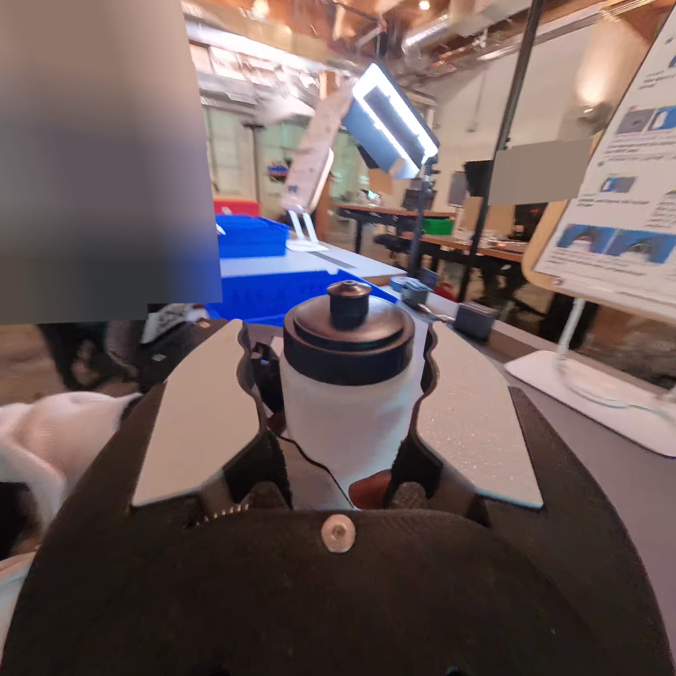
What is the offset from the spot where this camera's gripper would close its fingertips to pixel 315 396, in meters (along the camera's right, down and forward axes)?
(-0.008, 0.034, -0.019)

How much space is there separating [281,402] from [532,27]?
1851mm

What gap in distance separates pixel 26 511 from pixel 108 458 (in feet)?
0.606

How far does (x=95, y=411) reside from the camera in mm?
209

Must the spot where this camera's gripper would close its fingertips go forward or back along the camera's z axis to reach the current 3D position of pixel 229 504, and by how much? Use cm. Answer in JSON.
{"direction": "back", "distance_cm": 7.6}

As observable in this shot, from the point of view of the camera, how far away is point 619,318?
6.933ft

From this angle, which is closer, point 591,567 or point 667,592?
point 591,567

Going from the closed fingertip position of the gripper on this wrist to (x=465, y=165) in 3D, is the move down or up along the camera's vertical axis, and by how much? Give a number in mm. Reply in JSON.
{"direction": "up", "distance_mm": 1059}

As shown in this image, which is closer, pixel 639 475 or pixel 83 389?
pixel 639 475

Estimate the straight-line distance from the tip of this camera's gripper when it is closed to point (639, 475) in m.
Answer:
0.419

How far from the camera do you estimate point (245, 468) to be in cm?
6.9

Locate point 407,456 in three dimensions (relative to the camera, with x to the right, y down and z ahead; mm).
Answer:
(19, 32, 75)

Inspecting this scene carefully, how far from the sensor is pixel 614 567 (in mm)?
50

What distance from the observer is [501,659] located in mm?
38

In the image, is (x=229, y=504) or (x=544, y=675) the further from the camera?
(x=229, y=504)

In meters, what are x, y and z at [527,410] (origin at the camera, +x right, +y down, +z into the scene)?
(0.054, 0.021, 0.080)

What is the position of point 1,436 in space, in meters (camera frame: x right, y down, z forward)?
(-0.216, 0.063, 0.182)

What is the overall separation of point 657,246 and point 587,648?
0.518m

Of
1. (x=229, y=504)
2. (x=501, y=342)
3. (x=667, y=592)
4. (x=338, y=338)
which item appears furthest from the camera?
(x=501, y=342)

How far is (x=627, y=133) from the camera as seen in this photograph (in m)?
0.389

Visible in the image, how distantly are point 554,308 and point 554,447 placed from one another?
225.4 cm

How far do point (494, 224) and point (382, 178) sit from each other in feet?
4.303

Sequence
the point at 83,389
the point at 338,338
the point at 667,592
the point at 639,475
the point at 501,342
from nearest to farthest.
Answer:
the point at 338,338 < the point at 667,592 < the point at 639,475 < the point at 501,342 < the point at 83,389

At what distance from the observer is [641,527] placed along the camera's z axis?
10.54 inches

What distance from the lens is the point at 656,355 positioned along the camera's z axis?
2181 millimetres

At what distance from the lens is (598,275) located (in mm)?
406

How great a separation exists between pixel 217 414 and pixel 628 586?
0.089 meters
